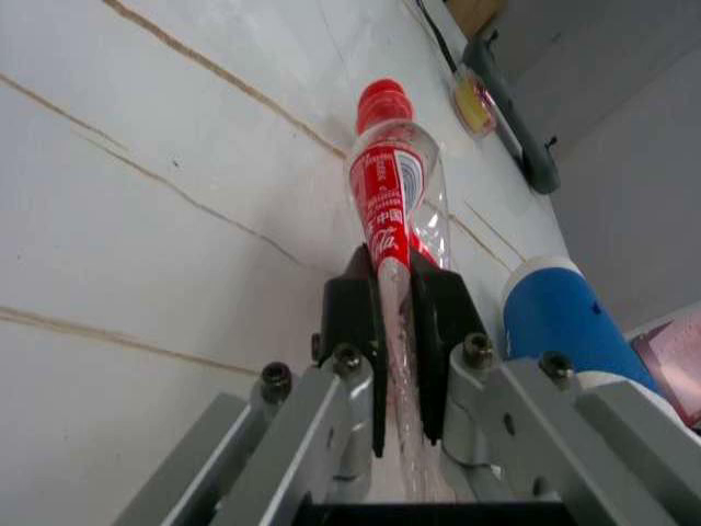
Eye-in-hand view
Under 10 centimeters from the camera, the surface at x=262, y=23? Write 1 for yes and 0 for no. 0
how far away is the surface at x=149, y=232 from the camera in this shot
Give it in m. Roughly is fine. 0.11 meters
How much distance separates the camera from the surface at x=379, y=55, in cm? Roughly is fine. 30 centimeters
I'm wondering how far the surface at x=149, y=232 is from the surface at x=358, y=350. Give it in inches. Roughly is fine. 3 inches
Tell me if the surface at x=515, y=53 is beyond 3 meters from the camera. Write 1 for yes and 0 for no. 0
